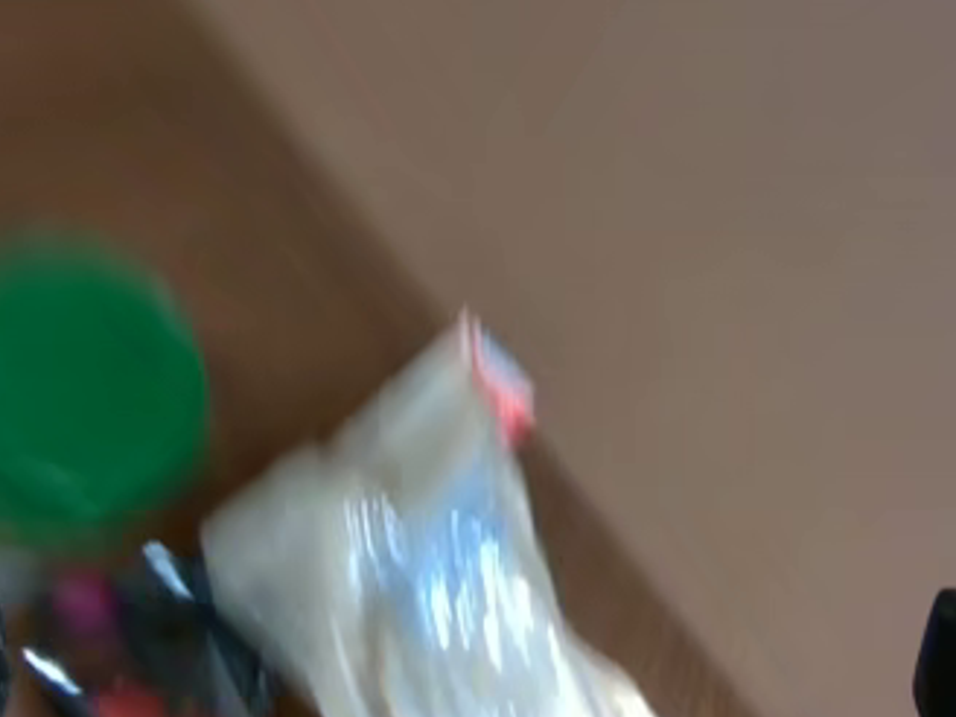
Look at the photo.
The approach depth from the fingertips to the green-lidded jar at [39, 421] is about 107 millimeters.
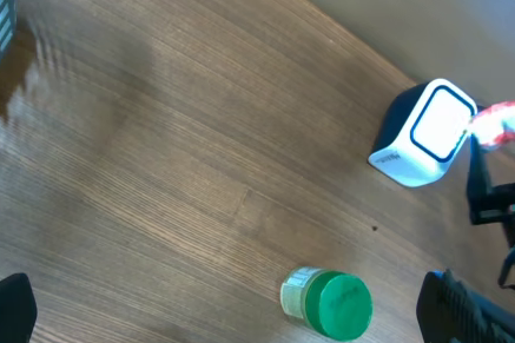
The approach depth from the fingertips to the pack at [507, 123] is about 286 millimeters.
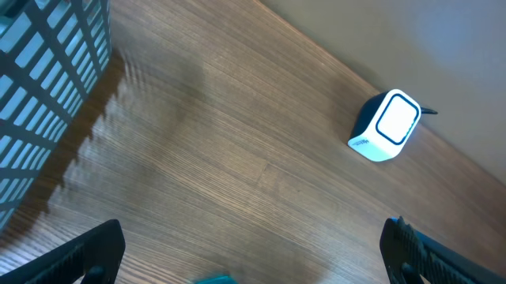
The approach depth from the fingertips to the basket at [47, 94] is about 164 millimeters.
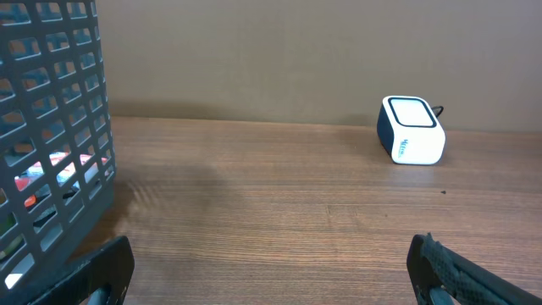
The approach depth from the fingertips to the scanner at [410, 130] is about 364 millimeters.
